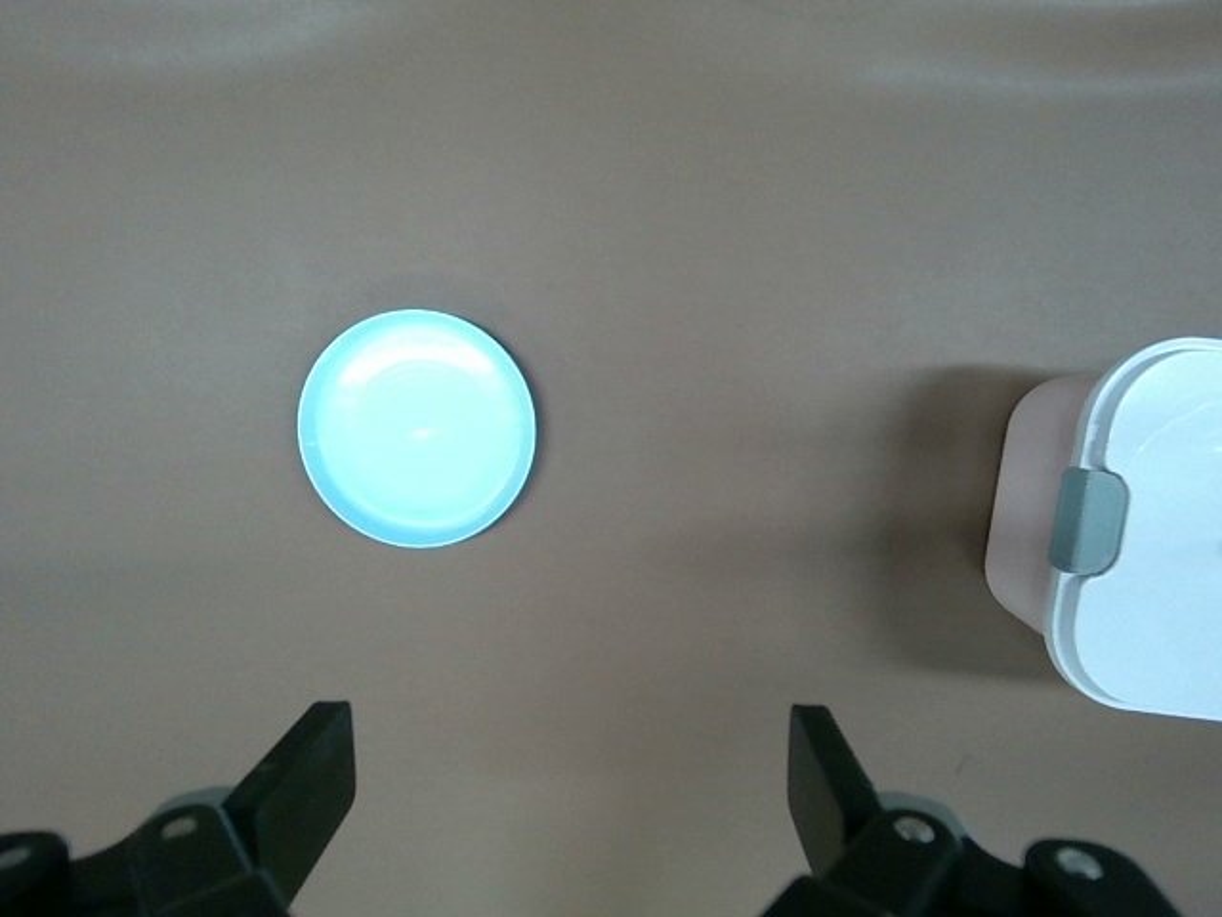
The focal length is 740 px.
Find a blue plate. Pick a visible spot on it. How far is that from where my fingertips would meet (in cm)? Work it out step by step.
Where the fingertips would meet: pixel (570, 746), depth ≈ 16.4 cm
Blue plate: pixel (417, 411), depth ≈ 58.8 cm
Ahead = object depth - fingertip depth = 58.8 - 16.4 = 42.4 cm
Right of the fingertips ≈ -14.8 cm
Down from the fingertips ≈ -10.6 cm
Total distance = √(ahead² + right² + down²) = √(42.4² + (-14.8)² + (-10.6)²) = 46.1 cm
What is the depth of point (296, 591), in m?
0.609
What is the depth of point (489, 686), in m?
0.619
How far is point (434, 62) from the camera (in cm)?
56.1
